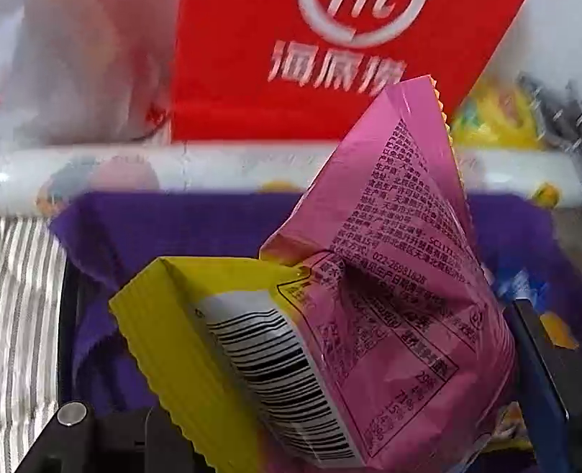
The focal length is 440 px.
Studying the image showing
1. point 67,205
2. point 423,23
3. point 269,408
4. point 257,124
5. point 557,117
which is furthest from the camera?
point 557,117

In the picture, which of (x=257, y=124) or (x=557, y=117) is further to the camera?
(x=557, y=117)

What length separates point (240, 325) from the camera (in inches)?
2.60

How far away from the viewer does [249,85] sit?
29.2 cm

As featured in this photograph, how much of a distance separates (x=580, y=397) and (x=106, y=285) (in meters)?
0.214

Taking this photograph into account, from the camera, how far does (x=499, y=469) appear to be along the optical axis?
0.204 meters

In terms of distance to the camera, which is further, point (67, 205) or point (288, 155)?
point (288, 155)

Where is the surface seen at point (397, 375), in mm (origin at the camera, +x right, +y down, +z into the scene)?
(19, 26, 79)

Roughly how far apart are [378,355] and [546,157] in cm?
36.9

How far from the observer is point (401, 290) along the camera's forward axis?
0.081 m

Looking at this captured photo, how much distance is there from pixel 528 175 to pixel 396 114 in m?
0.319

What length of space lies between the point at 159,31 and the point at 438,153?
1.111ft

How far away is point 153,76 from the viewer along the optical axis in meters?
0.338

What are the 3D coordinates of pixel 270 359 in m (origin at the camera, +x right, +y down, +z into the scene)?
(-0.004, 0.019, 0.067)

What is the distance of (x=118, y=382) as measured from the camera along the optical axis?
209mm

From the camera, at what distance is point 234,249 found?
275 millimetres

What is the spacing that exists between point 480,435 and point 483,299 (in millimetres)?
35

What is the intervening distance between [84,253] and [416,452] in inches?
8.03

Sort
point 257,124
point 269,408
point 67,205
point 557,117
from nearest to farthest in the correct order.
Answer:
point 269,408 → point 67,205 → point 257,124 → point 557,117

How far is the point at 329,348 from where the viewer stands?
2.73 inches

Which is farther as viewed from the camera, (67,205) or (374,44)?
(374,44)

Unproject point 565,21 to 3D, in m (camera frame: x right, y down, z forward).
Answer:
(0.300, -0.244, 0.385)

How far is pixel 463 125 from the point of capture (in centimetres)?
36.3
